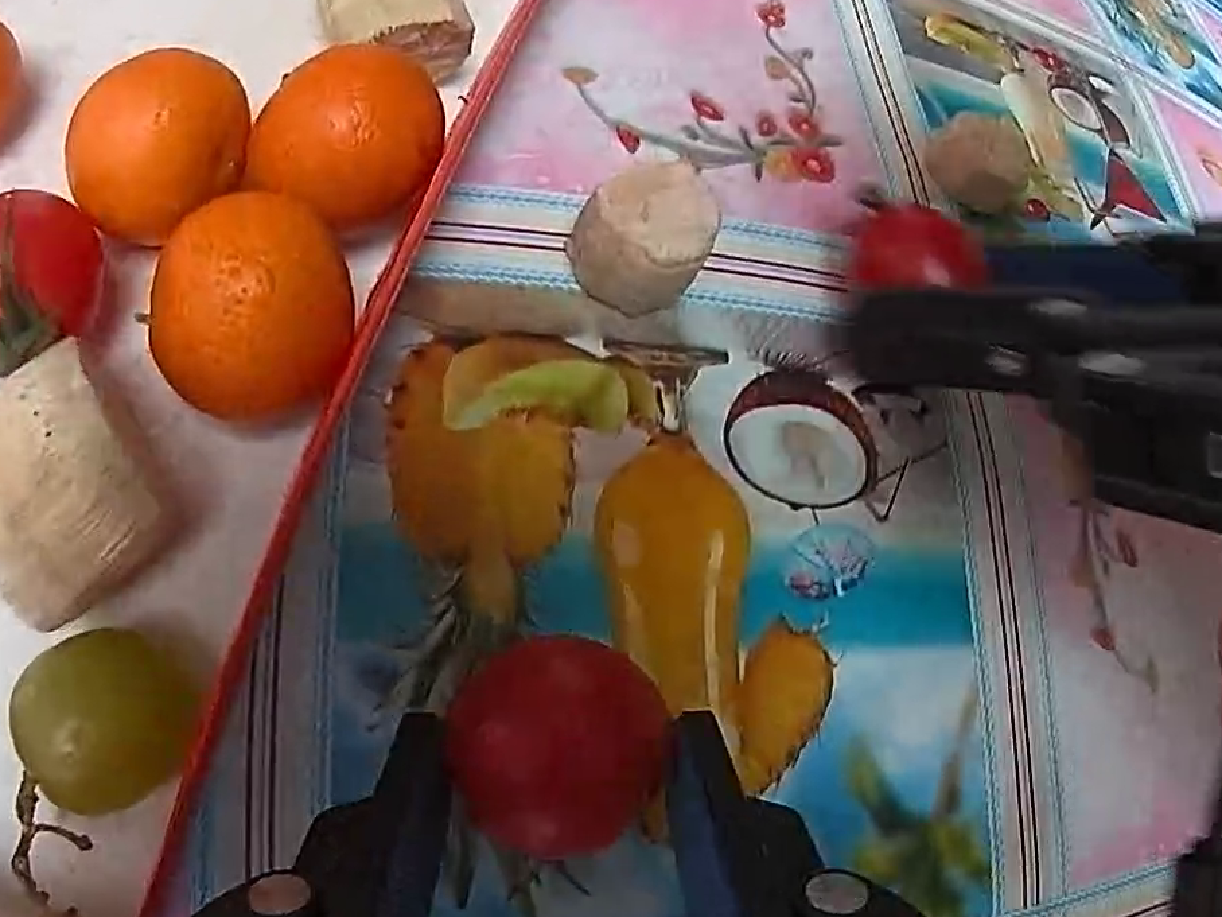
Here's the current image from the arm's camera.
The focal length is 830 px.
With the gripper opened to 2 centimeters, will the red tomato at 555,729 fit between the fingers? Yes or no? No
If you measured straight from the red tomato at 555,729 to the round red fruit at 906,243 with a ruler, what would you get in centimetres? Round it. 12
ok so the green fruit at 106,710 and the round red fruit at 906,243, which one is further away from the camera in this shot round red fruit
